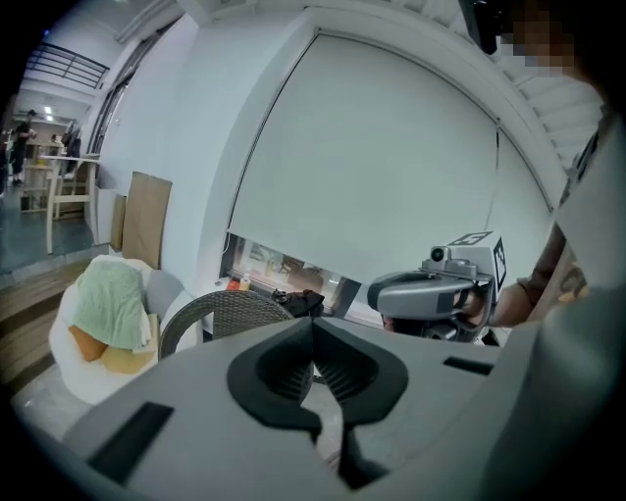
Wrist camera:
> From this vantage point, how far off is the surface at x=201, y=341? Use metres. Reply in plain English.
The distance from the camera to the surface at x=201, y=341 is 0.628 metres.
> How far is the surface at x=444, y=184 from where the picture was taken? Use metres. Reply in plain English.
Looking through the camera, the surface at x=444, y=184 is about 0.740 metres away.
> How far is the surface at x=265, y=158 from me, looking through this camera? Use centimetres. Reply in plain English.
The estimated depth of the surface at x=265, y=158 from the camera is 80.0 centimetres.
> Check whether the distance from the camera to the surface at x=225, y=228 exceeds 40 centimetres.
yes
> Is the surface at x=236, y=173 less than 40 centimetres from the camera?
no
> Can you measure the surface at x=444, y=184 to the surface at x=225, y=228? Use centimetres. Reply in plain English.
As the crow flies, the surface at x=444, y=184 to the surface at x=225, y=228 is 148.9 centimetres.
